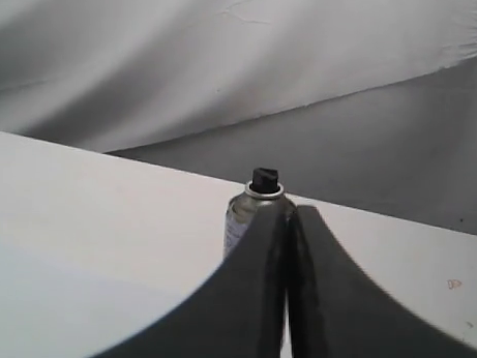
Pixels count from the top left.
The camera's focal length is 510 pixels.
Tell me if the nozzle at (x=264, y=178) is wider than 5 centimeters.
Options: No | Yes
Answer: No
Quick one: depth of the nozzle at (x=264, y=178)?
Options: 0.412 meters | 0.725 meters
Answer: 0.412 meters
